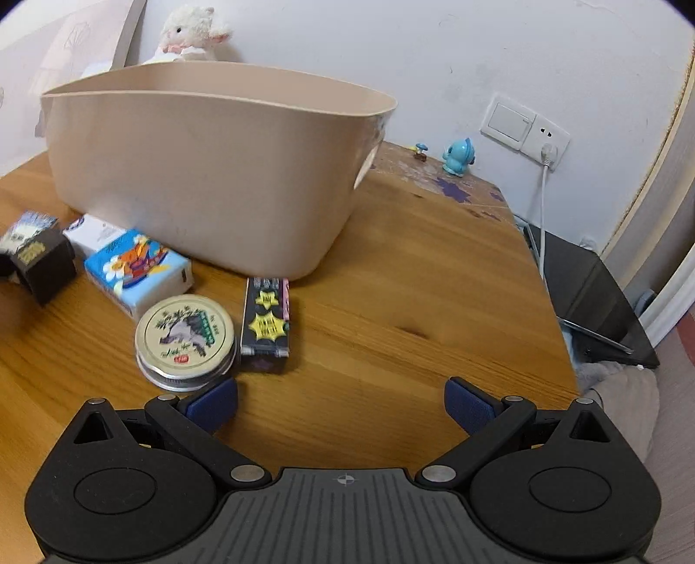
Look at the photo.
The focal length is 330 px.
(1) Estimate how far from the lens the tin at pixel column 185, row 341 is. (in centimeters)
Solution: 14 cm
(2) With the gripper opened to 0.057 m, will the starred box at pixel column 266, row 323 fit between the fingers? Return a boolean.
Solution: True
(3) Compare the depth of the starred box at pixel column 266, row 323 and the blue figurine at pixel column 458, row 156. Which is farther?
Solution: The blue figurine
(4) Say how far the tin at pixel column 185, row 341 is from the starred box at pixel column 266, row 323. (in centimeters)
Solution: 4 cm
